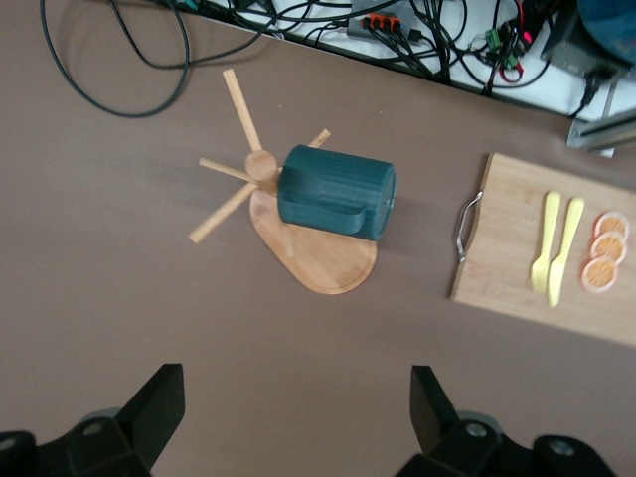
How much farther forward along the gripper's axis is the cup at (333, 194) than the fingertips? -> The cup at (333, 194): 0.171 m.
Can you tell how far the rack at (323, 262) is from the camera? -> Somewhere near 0.595 m.
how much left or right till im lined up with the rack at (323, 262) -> My estimate is 0.013 m right.
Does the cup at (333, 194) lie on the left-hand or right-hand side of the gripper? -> Hmm, right.
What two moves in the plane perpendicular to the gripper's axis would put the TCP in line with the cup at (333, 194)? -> Shift 0.020 m right and 0.089 m up.
